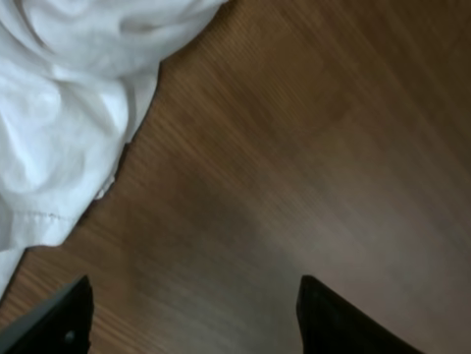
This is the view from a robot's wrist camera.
Own-frame vertical fingertip shift toward the white cloth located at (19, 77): up
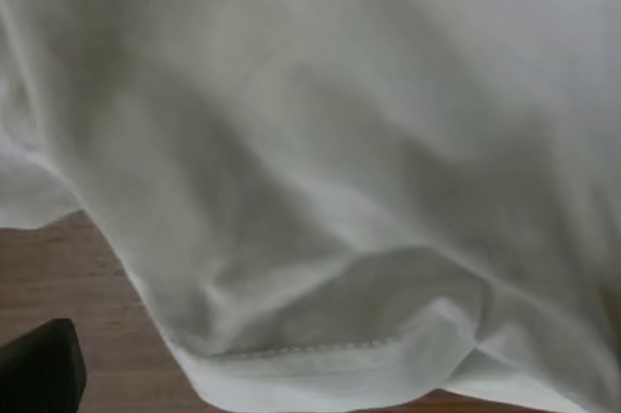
Own-frame vertical fingertip shift toward the white cloth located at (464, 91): up
